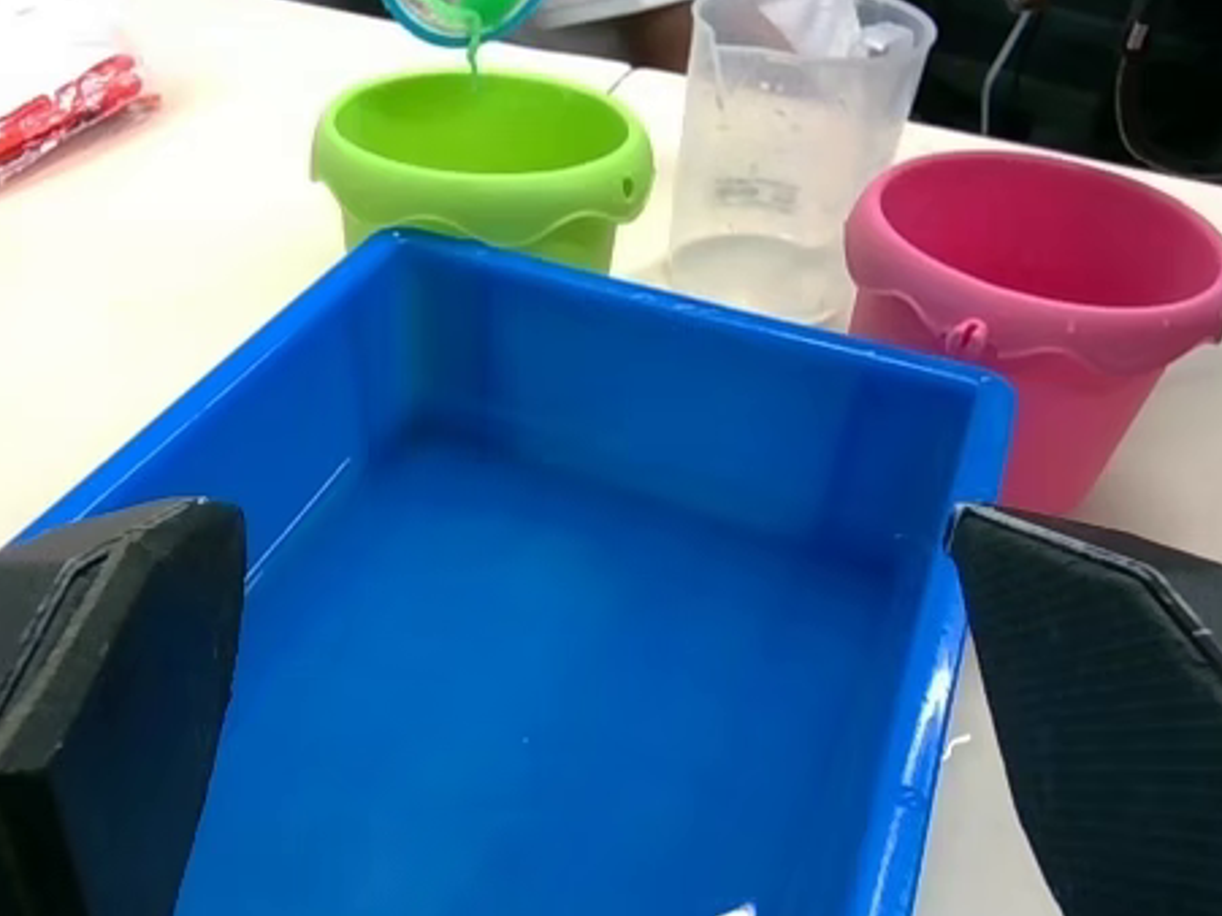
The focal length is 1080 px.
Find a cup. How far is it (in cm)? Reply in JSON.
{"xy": [803, 77], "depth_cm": 39.1}
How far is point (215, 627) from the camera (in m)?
0.088
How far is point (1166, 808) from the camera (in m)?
0.068
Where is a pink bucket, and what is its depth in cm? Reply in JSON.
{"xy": [1058, 275], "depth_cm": 36.7}
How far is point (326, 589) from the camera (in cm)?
31.4
